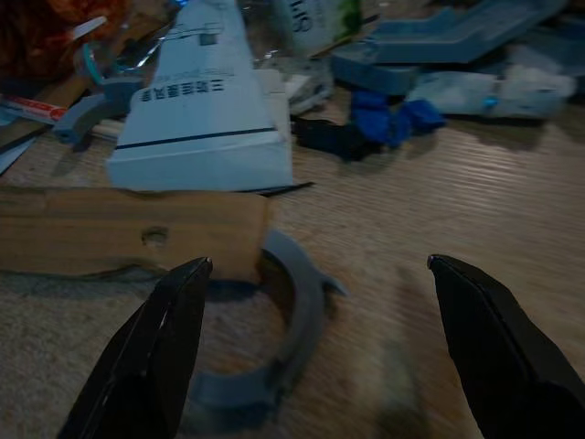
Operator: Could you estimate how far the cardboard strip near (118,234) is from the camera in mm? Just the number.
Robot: 153
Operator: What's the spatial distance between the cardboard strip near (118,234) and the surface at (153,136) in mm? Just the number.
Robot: 44
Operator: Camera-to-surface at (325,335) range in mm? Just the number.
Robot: 130
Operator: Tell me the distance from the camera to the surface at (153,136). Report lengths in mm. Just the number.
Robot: 161
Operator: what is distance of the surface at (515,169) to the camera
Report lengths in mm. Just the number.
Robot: 154
